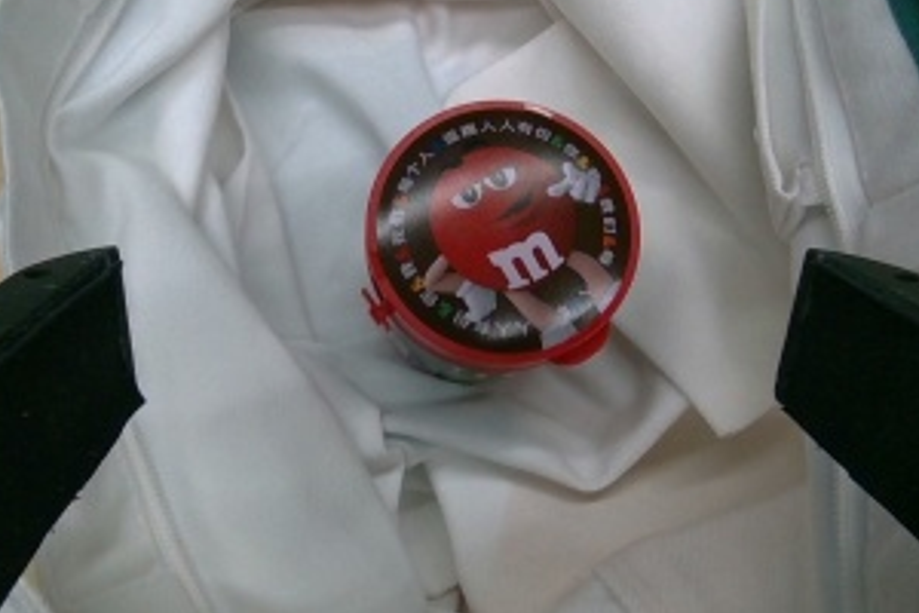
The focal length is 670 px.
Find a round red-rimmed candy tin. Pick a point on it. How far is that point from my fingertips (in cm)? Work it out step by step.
Where the fingertips would meet: pixel (466, 281), depth ≈ 11.2 cm
Round red-rimmed candy tin: pixel (503, 234), depth ≈ 15.2 cm
Forward = object depth - fingertip depth = 15.2 - 11.2 = 4.0 cm
Right of the fingertips ≈ 1.2 cm
Down from the fingertips ≈ -1.0 cm
Distance = √(forward² + right² + down²) = √(4.0² + 1.2² + (-1.0)²) = 4.3 cm
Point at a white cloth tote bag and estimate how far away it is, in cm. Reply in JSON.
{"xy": [332, 494], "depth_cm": 15.5}
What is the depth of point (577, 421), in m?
0.21
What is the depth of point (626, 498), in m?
0.20
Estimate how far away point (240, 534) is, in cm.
14.9
